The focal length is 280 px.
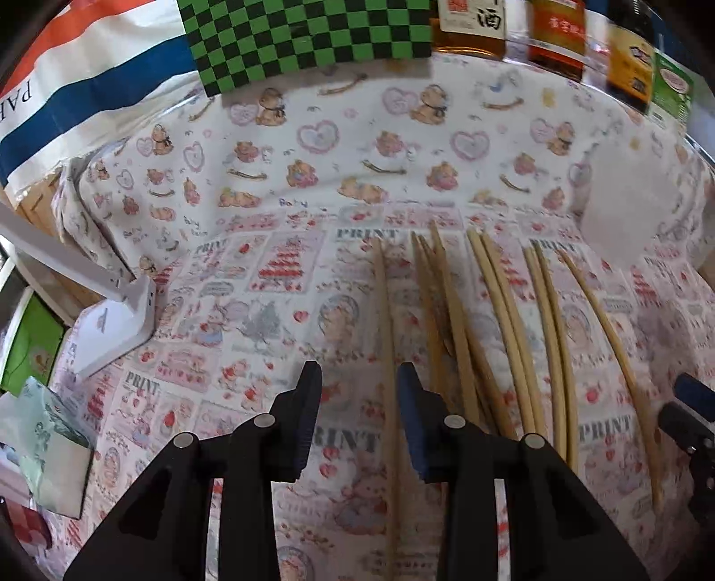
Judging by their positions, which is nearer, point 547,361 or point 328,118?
point 547,361

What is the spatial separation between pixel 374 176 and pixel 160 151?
23.0 cm

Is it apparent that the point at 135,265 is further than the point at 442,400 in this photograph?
Yes

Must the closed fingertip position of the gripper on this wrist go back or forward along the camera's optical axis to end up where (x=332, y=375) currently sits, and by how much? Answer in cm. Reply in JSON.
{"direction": "forward", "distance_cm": 2.7}

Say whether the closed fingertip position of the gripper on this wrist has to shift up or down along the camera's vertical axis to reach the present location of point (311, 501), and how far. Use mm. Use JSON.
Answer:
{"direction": "down", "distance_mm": 70}

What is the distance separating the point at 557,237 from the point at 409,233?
0.485 feet

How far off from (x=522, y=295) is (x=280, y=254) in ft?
0.651

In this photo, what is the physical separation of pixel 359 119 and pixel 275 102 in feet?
0.234

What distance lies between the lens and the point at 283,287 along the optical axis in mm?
206

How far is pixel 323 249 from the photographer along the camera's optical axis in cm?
22.7

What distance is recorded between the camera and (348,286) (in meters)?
0.198

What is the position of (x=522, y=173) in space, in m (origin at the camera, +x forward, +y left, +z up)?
(0.209, -0.160, 0.120)

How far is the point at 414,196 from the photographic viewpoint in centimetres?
25.2

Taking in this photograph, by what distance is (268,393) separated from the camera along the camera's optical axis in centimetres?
15.4

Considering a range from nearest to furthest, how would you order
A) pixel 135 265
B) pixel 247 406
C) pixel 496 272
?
1. pixel 247 406
2. pixel 496 272
3. pixel 135 265

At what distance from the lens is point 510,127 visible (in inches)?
6.89

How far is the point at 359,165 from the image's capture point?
0.226 m

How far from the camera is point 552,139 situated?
0.561 ft

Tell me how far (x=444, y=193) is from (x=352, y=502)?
260 mm

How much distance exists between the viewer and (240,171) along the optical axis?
0.757 feet

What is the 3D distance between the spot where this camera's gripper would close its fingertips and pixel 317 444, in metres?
0.049

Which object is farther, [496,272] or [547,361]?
[496,272]

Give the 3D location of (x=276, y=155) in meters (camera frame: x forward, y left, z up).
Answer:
(0.219, 0.072, 0.130)

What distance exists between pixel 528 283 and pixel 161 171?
0.373 m

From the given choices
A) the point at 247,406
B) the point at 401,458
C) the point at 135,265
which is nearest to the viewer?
the point at 401,458

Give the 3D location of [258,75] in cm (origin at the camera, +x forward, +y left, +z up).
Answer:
(14.2, 7.1, 16.3)

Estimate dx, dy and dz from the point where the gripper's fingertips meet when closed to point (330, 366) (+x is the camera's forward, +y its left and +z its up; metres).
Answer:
(0.031, 0.015, -0.006)
